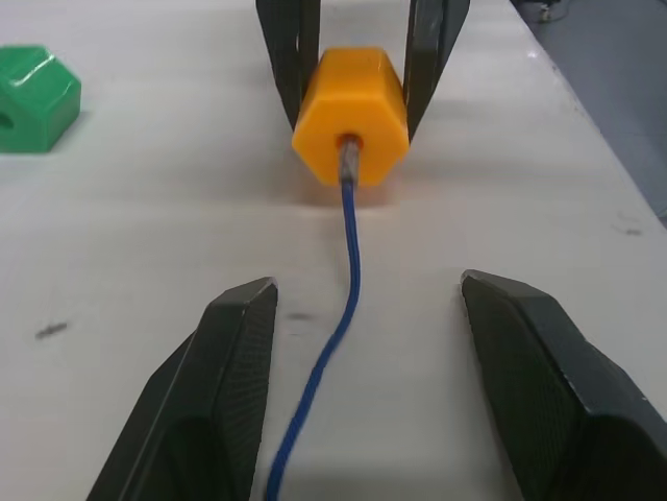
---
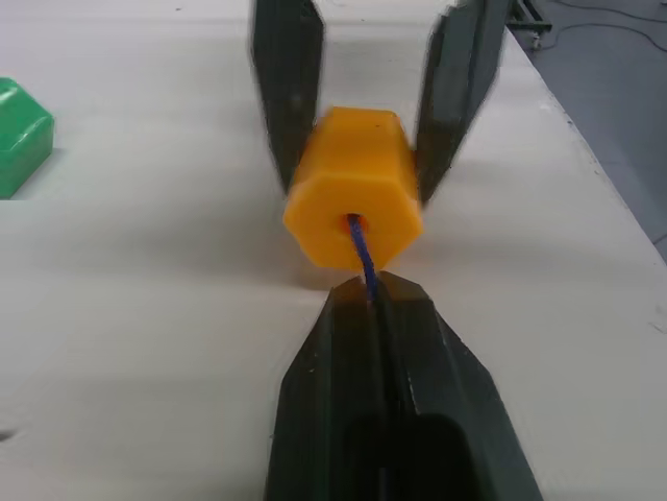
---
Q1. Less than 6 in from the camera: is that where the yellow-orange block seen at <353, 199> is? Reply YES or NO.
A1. YES

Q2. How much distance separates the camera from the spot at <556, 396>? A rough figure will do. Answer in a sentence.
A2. The spot at <556, 396> sits about 4 in away.

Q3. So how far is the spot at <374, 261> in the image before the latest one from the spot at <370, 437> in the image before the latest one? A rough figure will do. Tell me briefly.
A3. Estimated: 2 in.

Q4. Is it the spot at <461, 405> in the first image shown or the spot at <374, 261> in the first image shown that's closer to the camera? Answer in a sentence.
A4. I'd say the spot at <461, 405> in the first image shown.

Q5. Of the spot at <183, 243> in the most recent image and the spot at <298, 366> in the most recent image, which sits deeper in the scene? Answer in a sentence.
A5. It would be the spot at <183, 243> in the most recent image.

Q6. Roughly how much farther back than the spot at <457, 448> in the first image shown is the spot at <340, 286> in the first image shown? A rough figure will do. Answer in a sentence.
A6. The spot at <340, 286> in the first image shown is 1 in farther back.

